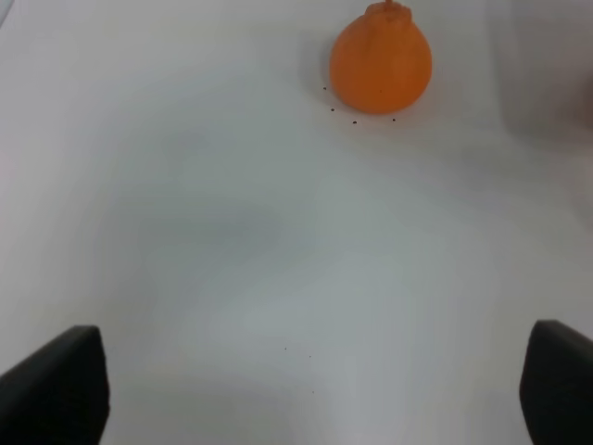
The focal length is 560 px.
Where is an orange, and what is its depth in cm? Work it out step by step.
Pixel: (381, 60)
Edge pixels: (342, 102), (417, 28)
Apparent size = √((417 − 342)² + (102 − 28)²) = 105 px
True size ≈ 8.1 cm
Distance = focal length × true size / apparent size = 560 × 8.1 / 105 = 43.2 cm
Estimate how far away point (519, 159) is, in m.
0.434
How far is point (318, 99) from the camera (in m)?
0.486
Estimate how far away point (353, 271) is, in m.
0.375
